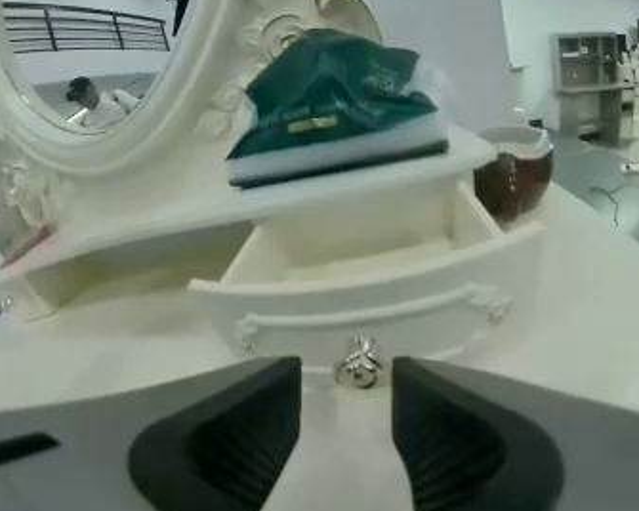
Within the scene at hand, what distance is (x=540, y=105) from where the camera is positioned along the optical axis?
2.56 m

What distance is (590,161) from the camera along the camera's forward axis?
6.301 ft

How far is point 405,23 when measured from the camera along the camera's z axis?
0.22 m

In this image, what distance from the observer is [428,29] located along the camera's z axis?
22.4cm

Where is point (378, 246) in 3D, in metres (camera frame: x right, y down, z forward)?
(0.044, -0.006, 0.212)

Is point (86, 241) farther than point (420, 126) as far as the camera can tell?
Yes

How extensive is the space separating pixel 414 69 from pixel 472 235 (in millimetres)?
123

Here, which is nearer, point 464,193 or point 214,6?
point 464,193

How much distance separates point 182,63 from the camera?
239 mm

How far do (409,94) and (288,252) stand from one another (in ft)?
0.45

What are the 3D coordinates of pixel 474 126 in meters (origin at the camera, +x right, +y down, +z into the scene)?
(0.178, -0.146, 0.282)

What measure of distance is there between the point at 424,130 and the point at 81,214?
1.603ft

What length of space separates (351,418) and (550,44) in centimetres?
406.2

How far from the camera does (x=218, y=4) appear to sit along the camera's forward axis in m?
0.20

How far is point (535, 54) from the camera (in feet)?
7.38

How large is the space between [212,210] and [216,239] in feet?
0.36

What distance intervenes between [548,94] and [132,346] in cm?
409.2

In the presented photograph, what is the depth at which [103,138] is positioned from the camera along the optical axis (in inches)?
11.71

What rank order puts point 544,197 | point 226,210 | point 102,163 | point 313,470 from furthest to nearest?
1. point 102,163
2. point 544,197
3. point 226,210
4. point 313,470

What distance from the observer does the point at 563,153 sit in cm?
220.1

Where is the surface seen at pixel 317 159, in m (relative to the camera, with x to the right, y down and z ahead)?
(-0.002, -0.060, 0.172)

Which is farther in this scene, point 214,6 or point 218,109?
point 218,109

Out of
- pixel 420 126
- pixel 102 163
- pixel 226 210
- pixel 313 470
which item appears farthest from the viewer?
pixel 102 163
